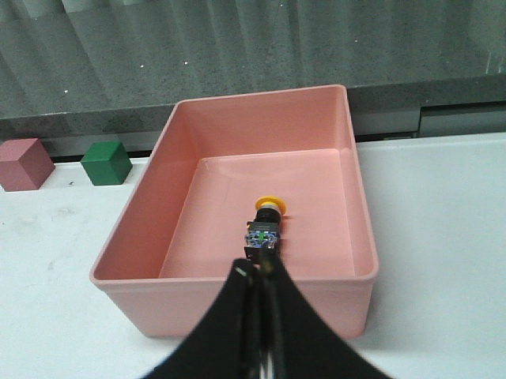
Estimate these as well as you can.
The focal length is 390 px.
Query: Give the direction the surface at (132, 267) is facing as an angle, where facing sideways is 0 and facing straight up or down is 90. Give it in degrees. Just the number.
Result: 3
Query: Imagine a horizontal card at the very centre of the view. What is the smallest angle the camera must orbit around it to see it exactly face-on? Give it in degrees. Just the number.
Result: 50
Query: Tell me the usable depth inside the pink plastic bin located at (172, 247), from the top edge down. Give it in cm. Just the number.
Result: 9.8
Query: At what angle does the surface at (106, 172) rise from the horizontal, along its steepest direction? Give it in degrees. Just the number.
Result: 89
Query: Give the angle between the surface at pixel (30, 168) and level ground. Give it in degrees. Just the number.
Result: 90
